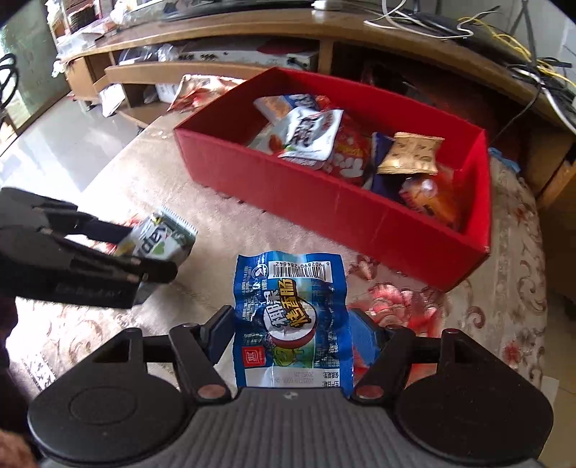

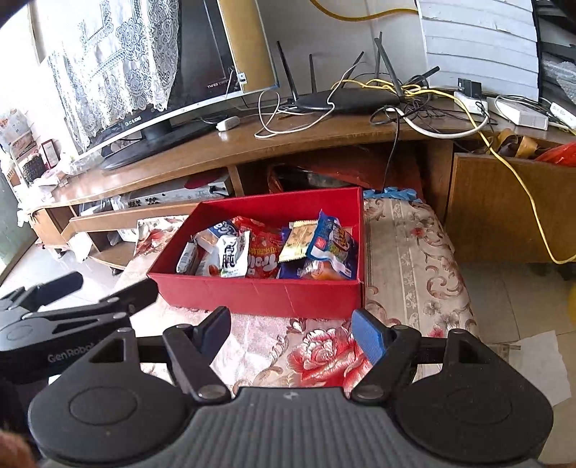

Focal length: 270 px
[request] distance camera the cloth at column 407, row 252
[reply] About 0.355 meters.
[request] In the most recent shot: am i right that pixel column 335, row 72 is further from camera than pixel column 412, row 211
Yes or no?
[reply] Yes.
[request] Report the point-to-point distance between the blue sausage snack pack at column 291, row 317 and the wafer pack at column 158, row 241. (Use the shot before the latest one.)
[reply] 0.132 meters
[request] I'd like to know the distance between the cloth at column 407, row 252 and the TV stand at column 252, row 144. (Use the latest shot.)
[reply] Somewhere around 0.321 meters.
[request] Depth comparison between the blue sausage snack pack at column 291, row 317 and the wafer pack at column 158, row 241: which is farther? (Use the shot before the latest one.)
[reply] The wafer pack, I'd say.
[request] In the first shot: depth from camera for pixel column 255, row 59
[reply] Around 0.375 meters.
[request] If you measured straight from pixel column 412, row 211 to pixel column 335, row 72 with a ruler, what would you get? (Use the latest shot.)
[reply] It's about 0.514 meters.
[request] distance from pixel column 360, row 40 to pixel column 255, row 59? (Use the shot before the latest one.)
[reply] I'd say 0.203 meters.
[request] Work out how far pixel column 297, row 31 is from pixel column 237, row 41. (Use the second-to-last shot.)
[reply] Approximately 0.208 meters.
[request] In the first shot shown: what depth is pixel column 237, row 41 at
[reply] 0.402 meters from the camera.
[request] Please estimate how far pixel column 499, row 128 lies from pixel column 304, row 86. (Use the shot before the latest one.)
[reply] The distance is about 0.364 meters.
